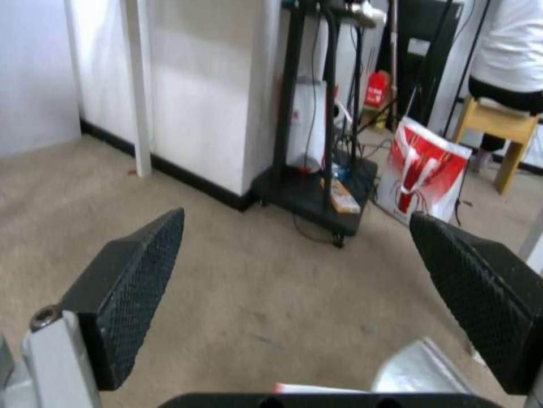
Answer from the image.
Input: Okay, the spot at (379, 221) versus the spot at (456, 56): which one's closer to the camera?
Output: the spot at (379, 221)
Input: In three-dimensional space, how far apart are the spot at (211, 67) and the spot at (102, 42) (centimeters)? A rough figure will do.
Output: 57 cm
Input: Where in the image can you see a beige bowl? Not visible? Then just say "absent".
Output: absent
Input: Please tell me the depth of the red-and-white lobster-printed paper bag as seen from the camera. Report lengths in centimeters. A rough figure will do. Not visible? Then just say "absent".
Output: 110 cm
